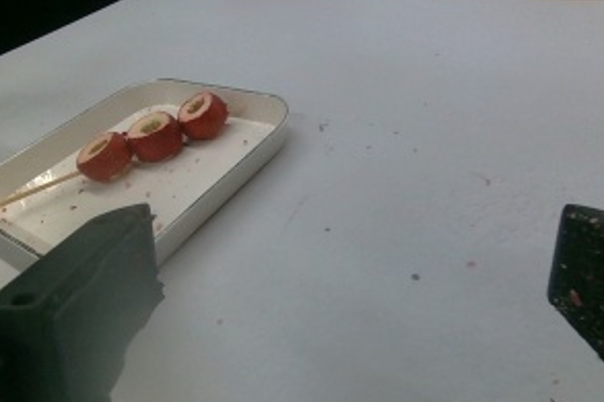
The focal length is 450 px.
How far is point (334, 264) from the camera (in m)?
0.18
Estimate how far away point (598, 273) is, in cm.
7.9
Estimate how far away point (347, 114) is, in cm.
27.4
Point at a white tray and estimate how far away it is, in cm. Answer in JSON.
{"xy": [188, 184], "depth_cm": 24.1}
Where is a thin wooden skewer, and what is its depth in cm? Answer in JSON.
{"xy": [21, 194], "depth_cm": 25.8}
